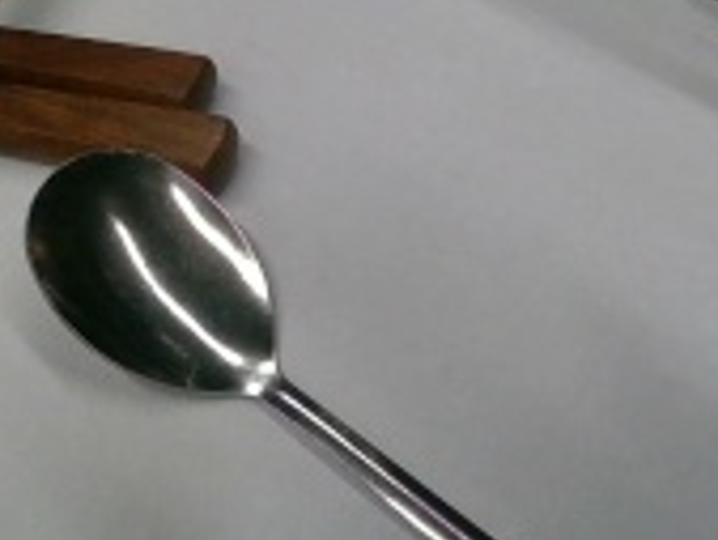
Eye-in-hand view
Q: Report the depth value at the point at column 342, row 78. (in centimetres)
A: Around 20.1 cm.
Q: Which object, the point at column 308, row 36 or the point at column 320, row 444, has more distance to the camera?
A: I'd go with the point at column 308, row 36.
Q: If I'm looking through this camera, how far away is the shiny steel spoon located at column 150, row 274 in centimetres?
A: The camera is 15.6 cm from the shiny steel spoon located at column 150, row 274.
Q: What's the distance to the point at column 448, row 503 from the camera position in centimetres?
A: Approximately 14.4 cm.
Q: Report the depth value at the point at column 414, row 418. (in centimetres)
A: The point at column 414, row 418 sits about 15.3 cm away.
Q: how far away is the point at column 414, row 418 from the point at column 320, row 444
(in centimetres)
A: 1.6 cm or so.
